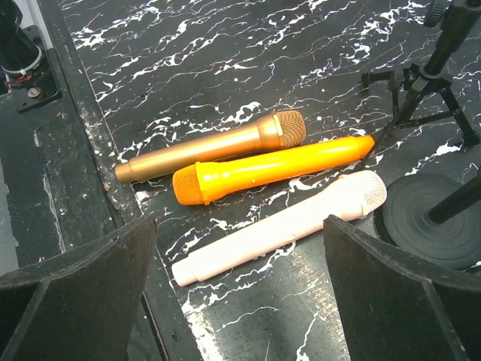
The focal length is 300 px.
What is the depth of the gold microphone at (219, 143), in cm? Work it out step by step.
Actual size ≈ 23.3 cm
Endpoints: (115, 167), (305, 124)
Size in pixels = √((305 − 115)² + (167 − 124)²) = 195 px
Distance from the camera = focal length × actual size ÷ size in pixels = 300 × 23.3 ÷ 195 = 35.8 cm
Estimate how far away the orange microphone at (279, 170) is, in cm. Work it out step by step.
Actual size ≈ 21.9 cm
Endpoints: (173, 188), (364, 156)
Size in pixels = √((364 − 173)² + (188 − 156)²) = 194 px
Distance from the camera = focal length × actual size ÷ size in pixels = 300 × 21.9 ÷ 194 = 33.9 cm
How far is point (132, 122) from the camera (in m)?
0.419
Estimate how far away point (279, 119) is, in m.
0.340
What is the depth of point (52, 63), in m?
0.494
